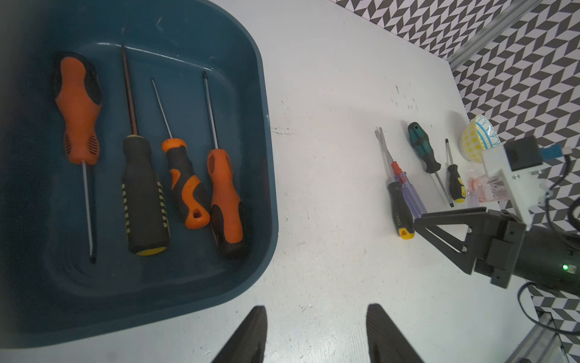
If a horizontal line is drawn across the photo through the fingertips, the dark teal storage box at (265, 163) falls above it.
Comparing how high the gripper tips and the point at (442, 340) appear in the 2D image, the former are higher.
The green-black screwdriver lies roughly 404 mm from the fingertips.
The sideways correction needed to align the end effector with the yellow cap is 159 mm right.
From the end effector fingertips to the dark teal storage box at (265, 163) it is 120 mm.
